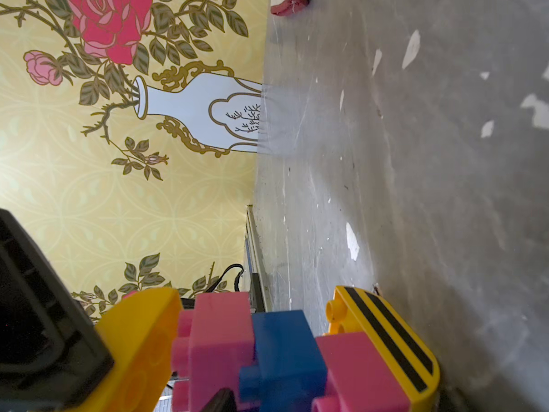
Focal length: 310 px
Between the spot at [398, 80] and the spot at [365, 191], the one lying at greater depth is the spot at [365, 191].
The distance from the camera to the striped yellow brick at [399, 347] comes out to 8.1 centimetres.
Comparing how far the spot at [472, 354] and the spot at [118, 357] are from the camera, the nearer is the spot at [472, 354].
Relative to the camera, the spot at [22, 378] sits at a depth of 9.6 centimetres.
